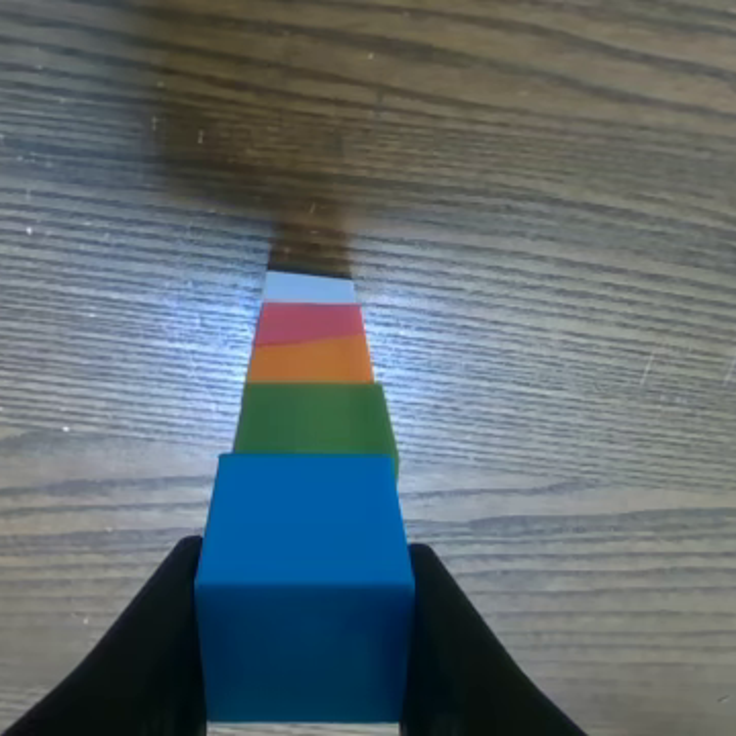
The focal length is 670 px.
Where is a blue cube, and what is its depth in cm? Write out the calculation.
Location: (303, 575)
Edge pixels: (195, 587), (414, 587)
Apparent size = 414 - 195 = 219 px
Physical size ≈ 2.5 cm
Distance from the camera = focal length * physical size / apparent size = 670 * 2.5 / 219 = 7.6 cm
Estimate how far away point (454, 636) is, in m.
0.070
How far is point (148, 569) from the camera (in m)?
0.242
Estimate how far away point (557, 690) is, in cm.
26.6
